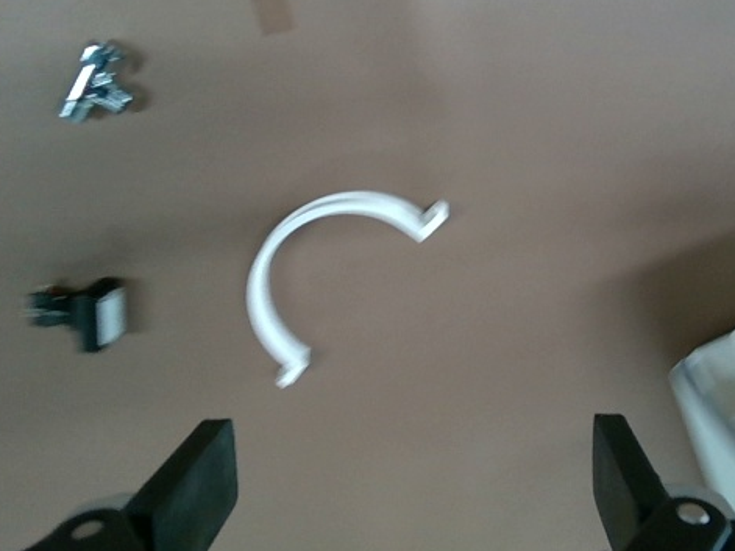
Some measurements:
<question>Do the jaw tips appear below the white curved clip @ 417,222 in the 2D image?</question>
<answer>Yes.</answer>
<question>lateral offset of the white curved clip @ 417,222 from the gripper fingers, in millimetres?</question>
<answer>Left by 21 mm.</answer>
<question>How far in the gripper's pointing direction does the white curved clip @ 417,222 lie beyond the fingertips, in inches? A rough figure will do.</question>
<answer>12 in.</answer>
